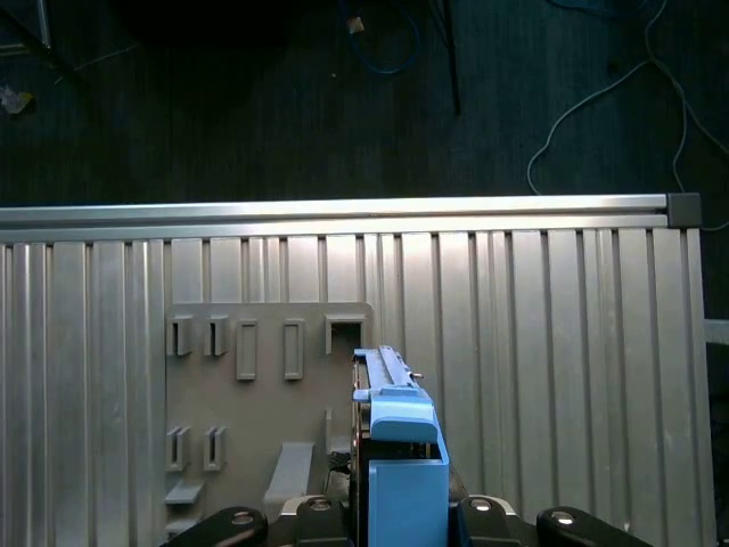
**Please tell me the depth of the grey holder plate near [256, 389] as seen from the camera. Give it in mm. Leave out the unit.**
451

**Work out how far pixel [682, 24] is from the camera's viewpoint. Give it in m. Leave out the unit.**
1.368

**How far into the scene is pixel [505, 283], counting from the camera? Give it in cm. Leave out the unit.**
48.0

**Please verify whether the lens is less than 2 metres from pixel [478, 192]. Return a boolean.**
true

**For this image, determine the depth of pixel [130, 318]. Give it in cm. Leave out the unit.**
45.6

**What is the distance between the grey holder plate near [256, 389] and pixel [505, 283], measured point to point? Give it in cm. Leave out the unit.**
28.0

